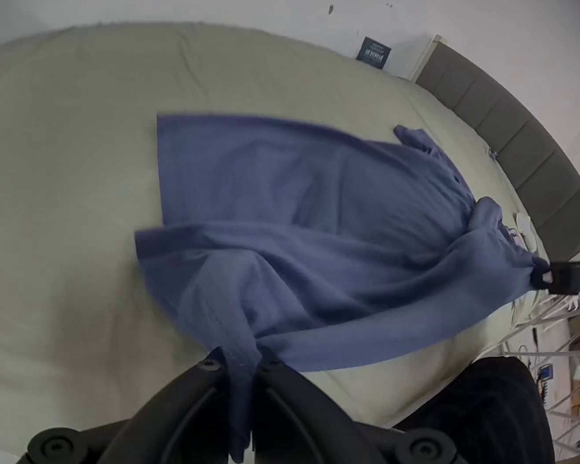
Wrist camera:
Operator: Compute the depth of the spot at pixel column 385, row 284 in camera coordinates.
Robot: 226 millimetres.
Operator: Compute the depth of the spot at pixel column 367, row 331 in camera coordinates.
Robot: 186 millimetres.
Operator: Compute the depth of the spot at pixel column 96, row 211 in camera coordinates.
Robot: 164 millimetres.
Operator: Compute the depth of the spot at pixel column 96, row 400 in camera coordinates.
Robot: 98 millimetres.
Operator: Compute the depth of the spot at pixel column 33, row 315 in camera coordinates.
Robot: 101 millimetres.
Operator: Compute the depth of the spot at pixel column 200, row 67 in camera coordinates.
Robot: 377 millimetres.
